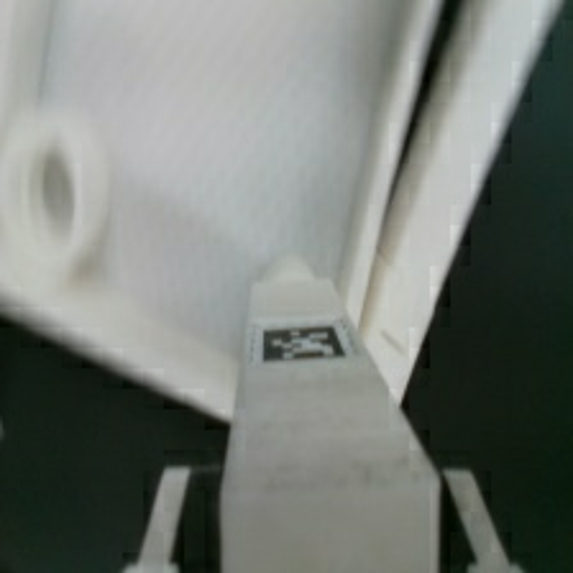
> Could you estimate how far the spot at (530, 523) is from the camera, in meters?
0.208 m
> What depth does the camera see the spot at (418, 280) at, in meters?
0.162 m
> Estimate the camera's range to the spot at (47, 523). Measure in meters.
0.202 m
